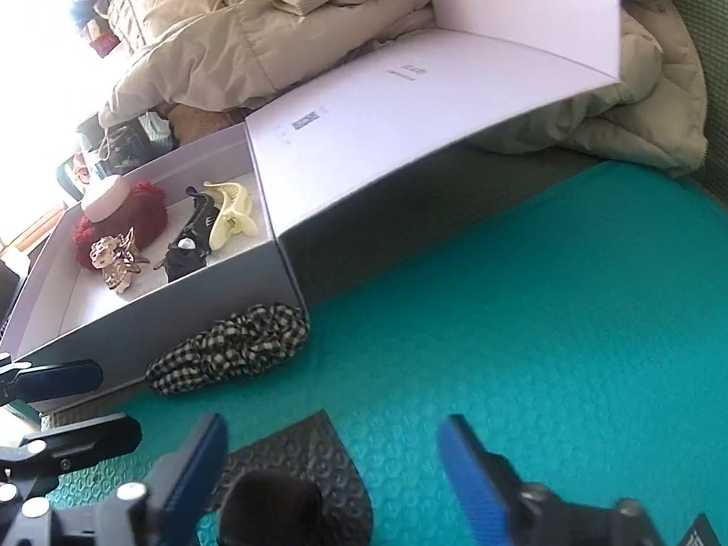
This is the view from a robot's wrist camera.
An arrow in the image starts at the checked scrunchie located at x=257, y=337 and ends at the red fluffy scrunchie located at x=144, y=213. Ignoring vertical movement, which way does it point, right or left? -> left
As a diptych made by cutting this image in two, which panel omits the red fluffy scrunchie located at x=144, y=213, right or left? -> right
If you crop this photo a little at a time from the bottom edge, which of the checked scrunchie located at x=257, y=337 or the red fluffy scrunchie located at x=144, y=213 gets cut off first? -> the checked scrunchie
